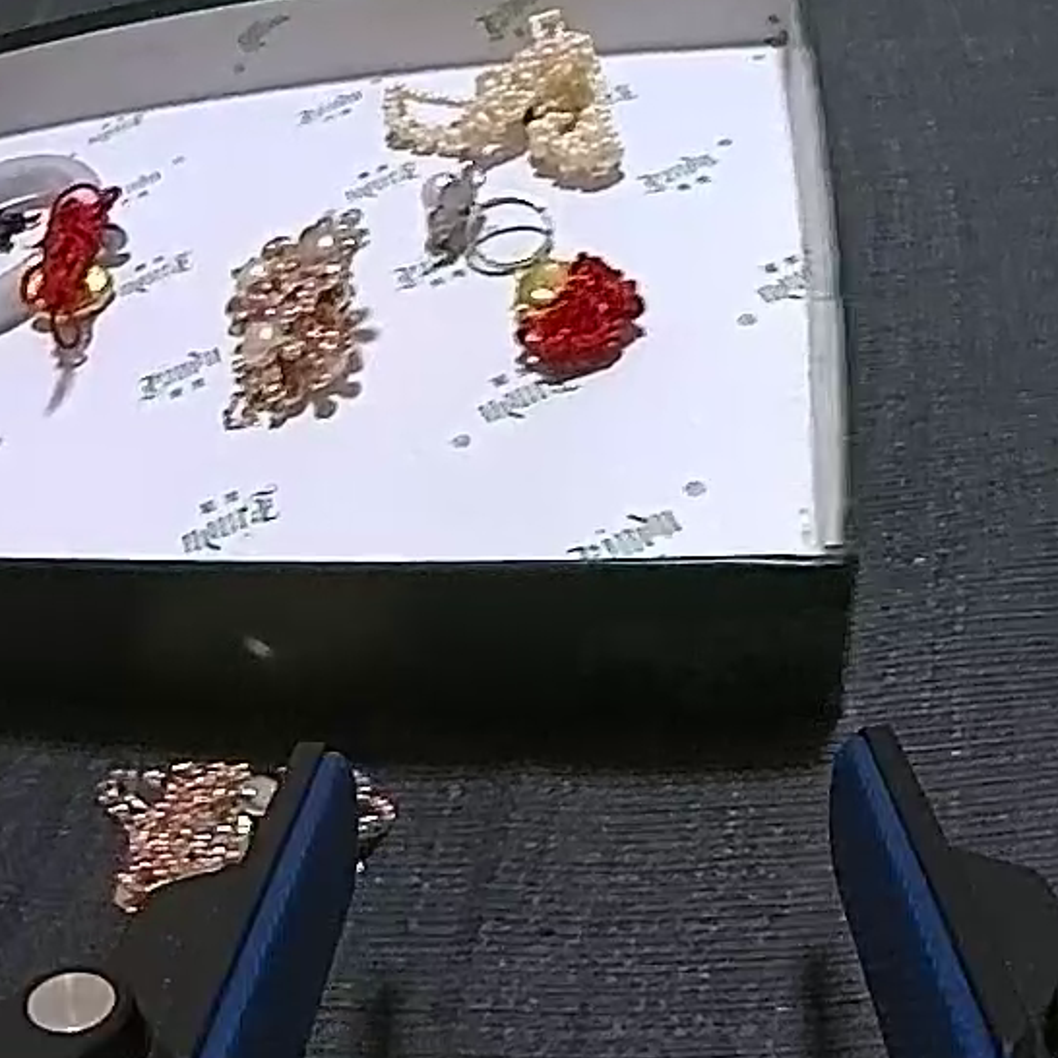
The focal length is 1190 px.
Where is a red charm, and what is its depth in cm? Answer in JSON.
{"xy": [584, 326], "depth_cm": 22.0}
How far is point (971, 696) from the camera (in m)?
0.17
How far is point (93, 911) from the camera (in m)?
0.16
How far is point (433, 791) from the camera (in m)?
0.17
